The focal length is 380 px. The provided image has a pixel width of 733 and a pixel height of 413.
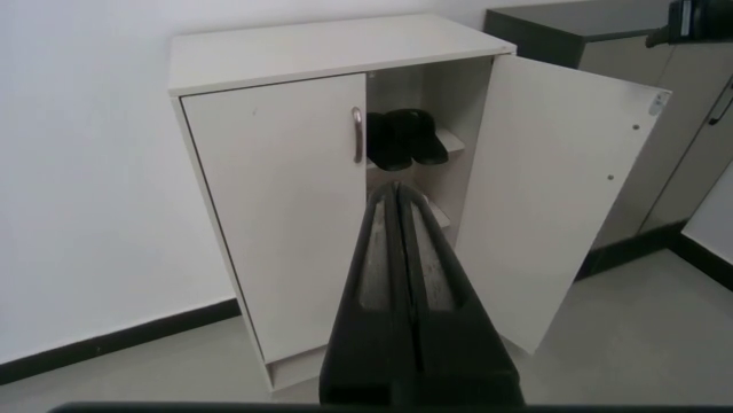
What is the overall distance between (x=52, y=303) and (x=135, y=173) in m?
0.396

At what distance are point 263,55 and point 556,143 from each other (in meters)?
0.461

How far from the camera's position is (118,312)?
36.75 inches

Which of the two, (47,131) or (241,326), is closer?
(47,131)

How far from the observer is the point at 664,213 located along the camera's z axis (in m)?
1.237

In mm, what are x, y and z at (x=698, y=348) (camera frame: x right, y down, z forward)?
(1052, 433, 1173)

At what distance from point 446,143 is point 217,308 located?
748 mm

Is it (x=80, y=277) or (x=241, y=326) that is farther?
(x=241, y=326)

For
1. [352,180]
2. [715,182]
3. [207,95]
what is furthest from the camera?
[715,182]

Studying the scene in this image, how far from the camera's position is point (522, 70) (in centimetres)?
57.2

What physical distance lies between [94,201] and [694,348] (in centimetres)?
170.0

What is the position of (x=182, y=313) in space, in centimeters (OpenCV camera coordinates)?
(-48.5, 27.5, 100.1)

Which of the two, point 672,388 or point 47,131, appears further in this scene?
point 672,388

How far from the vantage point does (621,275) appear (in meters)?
1.325

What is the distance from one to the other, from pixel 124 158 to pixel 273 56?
0.413m

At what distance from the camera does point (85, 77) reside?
631 millimetres

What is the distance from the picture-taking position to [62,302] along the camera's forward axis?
33.85 inches

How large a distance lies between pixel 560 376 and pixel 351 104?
1007mm

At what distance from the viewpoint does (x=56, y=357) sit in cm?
93.1

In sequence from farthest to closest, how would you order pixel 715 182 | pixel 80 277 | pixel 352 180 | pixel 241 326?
pixel 715 182
pixel 241 326
pixel 80 277
pixel 352 180

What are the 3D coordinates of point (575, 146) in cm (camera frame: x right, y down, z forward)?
(32.3, -9.8, 57.1)

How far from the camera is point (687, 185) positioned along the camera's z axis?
1.173 meters

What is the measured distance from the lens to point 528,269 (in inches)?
29.06
